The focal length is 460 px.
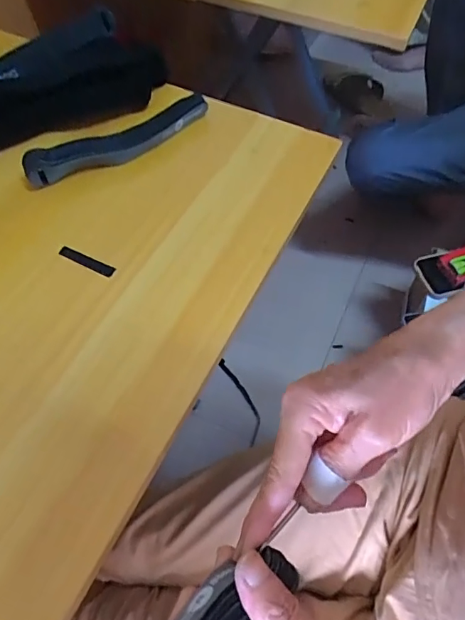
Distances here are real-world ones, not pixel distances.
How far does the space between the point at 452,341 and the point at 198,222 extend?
25.5 centimetres

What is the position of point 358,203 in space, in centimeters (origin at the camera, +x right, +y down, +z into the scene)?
(28.1, -23.7, 103.1)

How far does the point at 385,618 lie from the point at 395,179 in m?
0.593

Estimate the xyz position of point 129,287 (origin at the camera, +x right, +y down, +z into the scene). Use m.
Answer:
(-0.085, -0.018, 0.381)

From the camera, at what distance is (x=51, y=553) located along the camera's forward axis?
27.8 cm

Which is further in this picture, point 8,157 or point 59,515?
point 8,157

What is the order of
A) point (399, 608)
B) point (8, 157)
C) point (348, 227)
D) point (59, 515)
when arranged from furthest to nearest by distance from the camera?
point (348, 227) → point (8, 157) → point (399, 608) → point (59, 515)

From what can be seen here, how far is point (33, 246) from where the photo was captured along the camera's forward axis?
0.395 m

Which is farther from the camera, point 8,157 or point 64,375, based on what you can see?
point 8,157

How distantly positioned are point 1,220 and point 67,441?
21.3 cm

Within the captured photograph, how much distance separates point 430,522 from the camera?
1.101ft

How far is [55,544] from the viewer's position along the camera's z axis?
0.281m

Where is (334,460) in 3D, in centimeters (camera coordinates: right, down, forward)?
(5.0, 7.4, 22.7)

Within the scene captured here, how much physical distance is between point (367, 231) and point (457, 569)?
87.5 cm

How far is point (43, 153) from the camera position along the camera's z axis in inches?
16.36

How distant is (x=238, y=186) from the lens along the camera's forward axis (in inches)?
17.74

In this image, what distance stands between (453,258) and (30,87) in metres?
0.636

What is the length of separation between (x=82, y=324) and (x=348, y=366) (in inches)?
8.68

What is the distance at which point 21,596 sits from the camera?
26.6 cm

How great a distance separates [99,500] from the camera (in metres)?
0.296

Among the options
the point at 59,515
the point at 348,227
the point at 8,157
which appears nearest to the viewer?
the point at 59,515

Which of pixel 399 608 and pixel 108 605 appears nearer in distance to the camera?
pixel 399 608

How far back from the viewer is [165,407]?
1.061 ft
